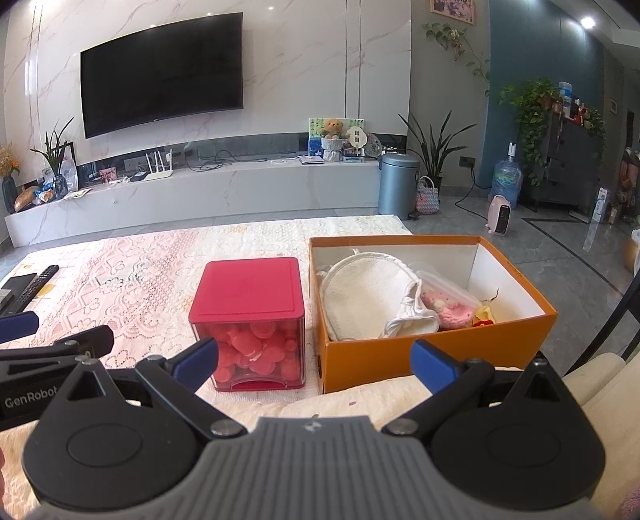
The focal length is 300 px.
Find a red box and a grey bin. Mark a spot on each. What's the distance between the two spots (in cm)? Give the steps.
Red box: at (247, 304), depth ≈ 29.9 cm
Grey bin: at (396, 199), depth ≈ 179.1 cm
Offset in the image plane ≈ 74.0 cm
Depth offset = 179.1 - 29.9 = 149.2 cm
Total distance = sqrt(offset in the image plane^2 + depth offset^2) = sqrt(74.0^2 + 149.2^2) = 166.5 cm
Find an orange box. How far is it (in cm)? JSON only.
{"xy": [467, 261], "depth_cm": 47.1}
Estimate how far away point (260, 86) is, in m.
1.680
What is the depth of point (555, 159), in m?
1.870
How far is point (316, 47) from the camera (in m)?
1.587
